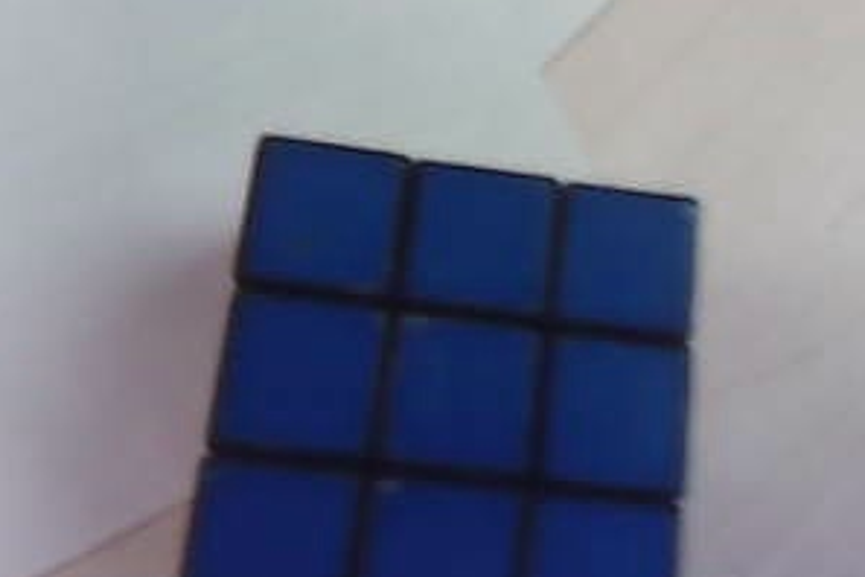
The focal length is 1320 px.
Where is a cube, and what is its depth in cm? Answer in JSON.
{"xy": [438, 546], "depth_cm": 15.0}
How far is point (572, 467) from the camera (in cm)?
15.6
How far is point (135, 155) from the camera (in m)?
0.212
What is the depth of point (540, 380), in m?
0.158
